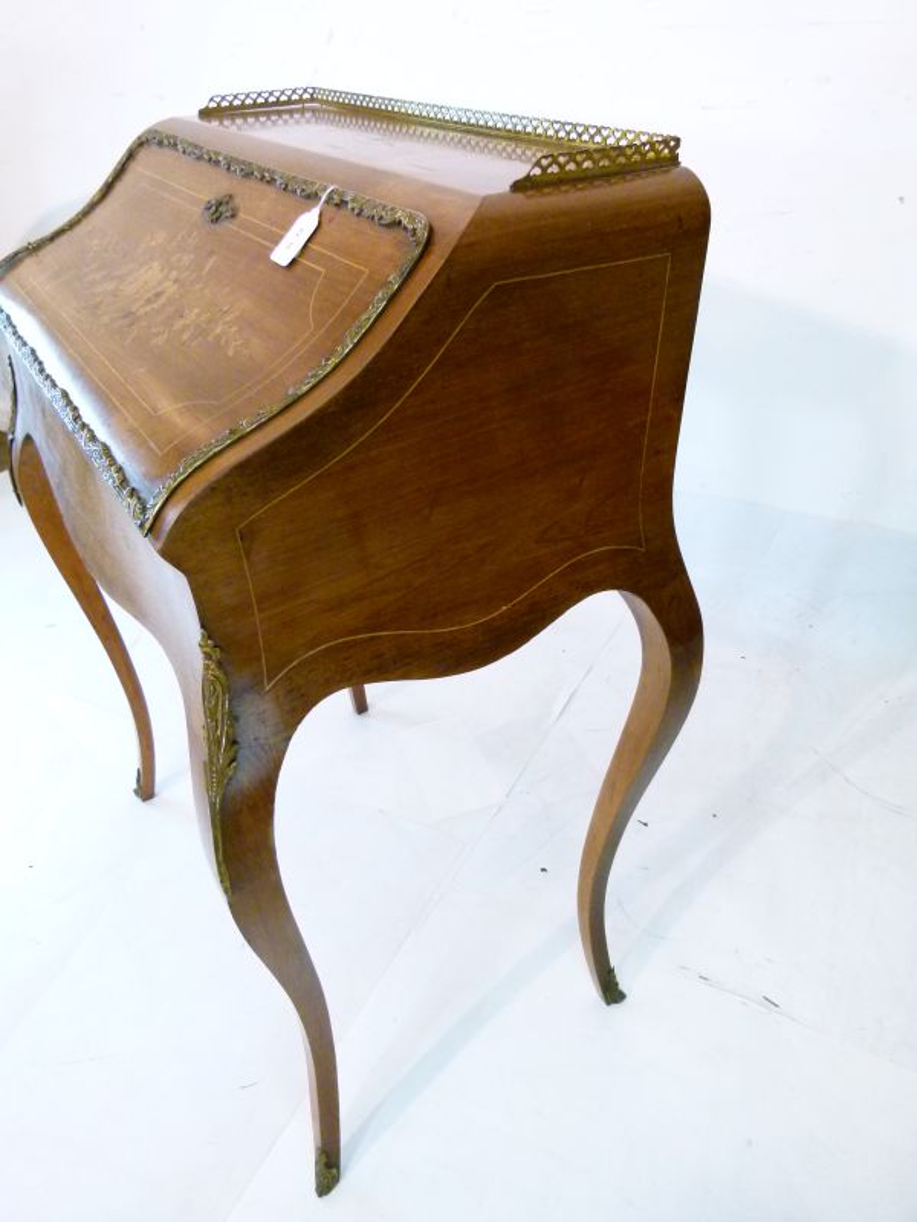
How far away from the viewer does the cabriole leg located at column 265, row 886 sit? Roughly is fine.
roughly 118 centimetres
